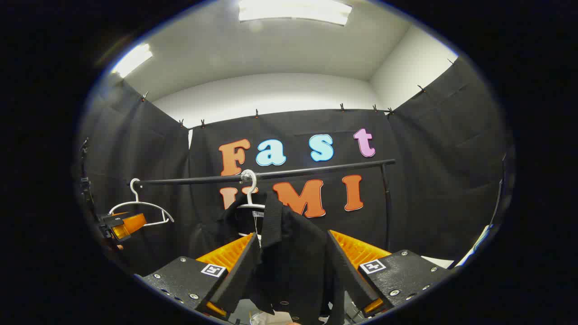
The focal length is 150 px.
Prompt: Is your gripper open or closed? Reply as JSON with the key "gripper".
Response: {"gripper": "open"}

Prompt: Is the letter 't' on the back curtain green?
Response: No, it's pink.

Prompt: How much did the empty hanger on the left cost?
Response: Can't tell from the photo.

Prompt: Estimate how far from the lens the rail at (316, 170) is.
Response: 0.39 m

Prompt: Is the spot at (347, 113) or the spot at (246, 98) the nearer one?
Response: the spot at (347, 113)

